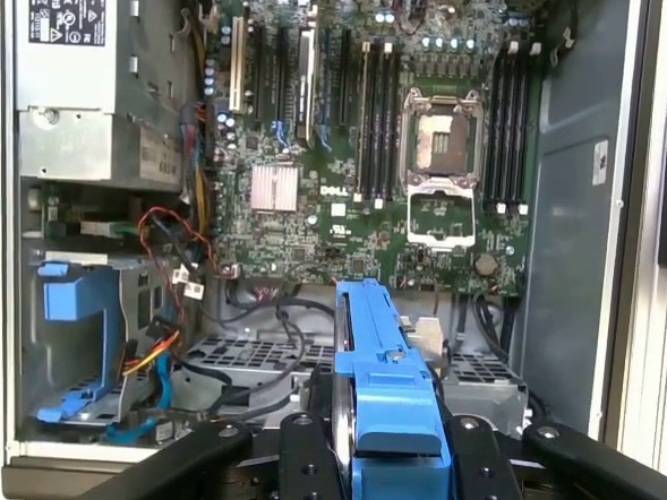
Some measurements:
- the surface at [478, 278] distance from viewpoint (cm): 44.7
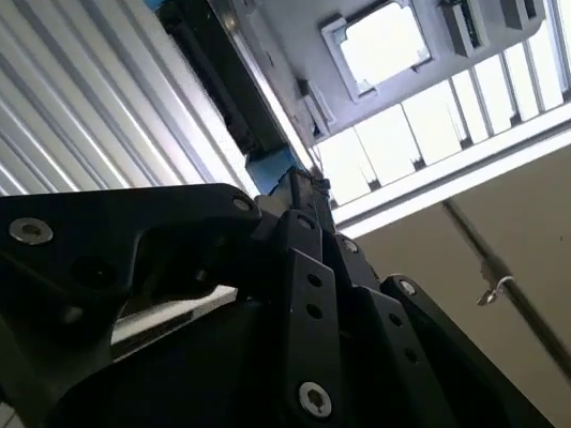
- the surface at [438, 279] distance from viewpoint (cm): 122.4
